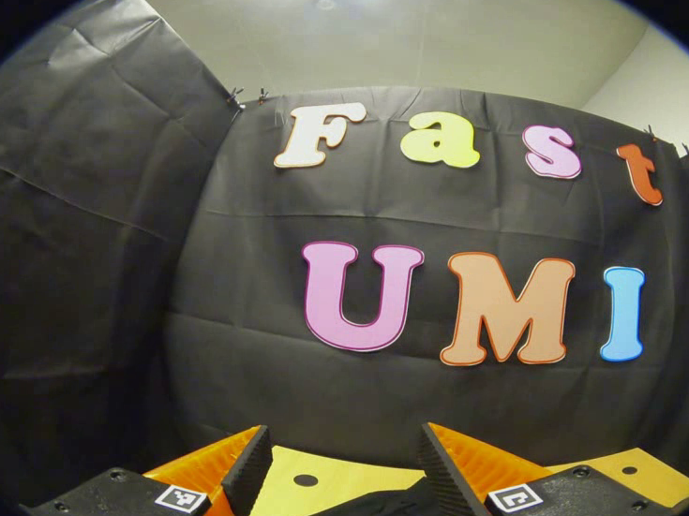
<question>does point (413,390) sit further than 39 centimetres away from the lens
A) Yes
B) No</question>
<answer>A</answer>
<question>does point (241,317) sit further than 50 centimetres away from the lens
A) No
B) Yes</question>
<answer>B</answer>
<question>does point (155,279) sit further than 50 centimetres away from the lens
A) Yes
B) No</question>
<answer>A</answer>
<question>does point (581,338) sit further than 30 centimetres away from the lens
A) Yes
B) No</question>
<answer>A</answer>
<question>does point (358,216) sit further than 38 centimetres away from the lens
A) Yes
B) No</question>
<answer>A</answer>
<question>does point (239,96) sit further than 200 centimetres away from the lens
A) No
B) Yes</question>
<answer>A</answer>
